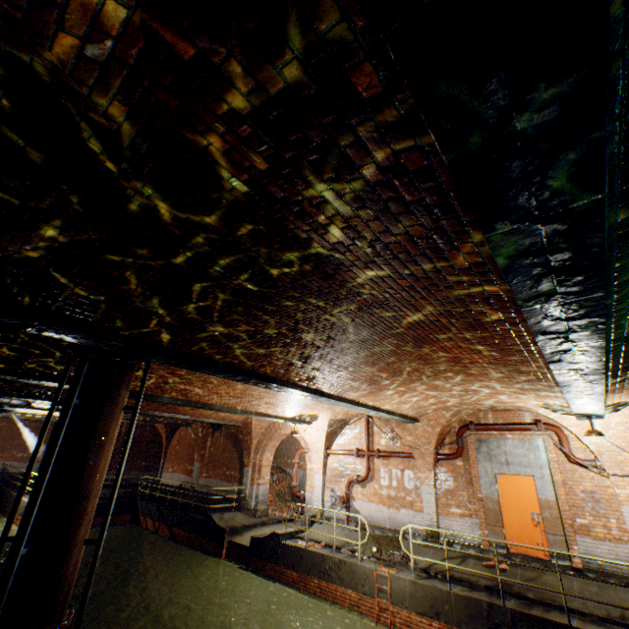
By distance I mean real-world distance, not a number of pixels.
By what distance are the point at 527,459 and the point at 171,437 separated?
22.3 meters

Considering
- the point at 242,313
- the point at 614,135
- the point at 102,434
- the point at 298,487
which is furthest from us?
the point at 298,487

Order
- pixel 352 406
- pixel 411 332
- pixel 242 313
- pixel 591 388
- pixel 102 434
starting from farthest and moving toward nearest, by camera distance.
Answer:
1. pixel 352 406
2. pixel 102 434
3. pixel 591 388
4. pixel 411 332
5. pixel 242 313

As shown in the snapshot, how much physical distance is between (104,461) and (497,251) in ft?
22.4

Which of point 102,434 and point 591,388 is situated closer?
point 591,388

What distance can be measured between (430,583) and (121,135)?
38.2 feet

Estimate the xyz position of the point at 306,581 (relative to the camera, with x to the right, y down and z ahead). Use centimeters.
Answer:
(-29, 914, 1077)

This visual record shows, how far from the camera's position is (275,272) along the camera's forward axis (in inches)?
130

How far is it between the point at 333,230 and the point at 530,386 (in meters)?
6.28

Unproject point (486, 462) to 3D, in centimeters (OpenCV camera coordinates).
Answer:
(574, 492, 1046)

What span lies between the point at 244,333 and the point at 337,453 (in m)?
11.3

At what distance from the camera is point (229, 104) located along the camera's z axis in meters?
1.57

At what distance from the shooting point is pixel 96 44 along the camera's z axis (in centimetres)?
133

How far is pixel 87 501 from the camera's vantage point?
5309 mm

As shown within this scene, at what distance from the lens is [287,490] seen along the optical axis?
20.2 m

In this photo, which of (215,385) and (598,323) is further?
(215,385)

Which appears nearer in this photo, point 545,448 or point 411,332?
point 411,332

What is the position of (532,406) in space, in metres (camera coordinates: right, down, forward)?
(6.20, 2.62, 8.96)

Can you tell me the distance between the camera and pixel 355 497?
42.6ft

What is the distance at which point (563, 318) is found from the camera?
287 centimetres

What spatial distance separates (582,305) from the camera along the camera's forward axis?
103 inches

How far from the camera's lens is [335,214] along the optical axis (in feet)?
7.41

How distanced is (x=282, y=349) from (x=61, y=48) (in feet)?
14.4
